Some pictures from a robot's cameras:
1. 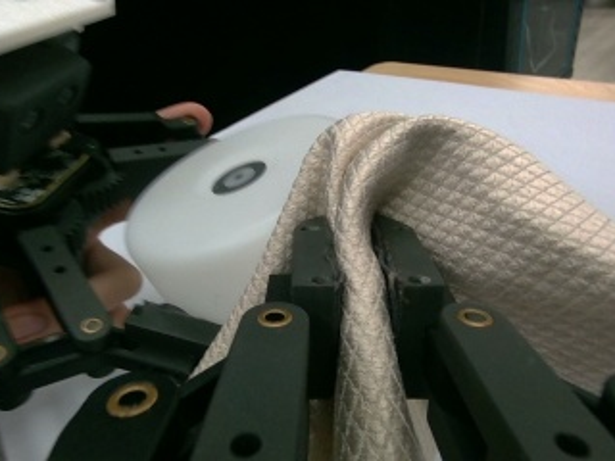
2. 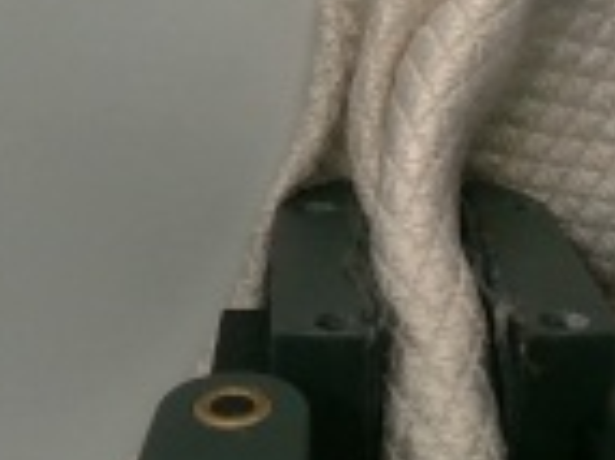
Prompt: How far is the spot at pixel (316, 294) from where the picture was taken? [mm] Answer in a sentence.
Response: Its depth is about 80 mm.

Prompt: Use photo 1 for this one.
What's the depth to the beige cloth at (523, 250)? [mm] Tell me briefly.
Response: Somewhere near 89 mm.

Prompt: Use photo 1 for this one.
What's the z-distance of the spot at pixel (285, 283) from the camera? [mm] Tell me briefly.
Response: Close to 88 mm.

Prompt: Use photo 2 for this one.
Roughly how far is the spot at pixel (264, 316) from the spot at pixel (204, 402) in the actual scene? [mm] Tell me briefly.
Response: About 17 mm.

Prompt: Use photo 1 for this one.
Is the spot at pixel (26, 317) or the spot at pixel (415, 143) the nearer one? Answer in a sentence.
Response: The spot at pixel (415, 143) is in front.

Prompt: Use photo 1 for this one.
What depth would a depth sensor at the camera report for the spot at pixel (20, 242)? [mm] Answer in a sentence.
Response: The camera is 131 mm from the spot at pixel (20, 242).

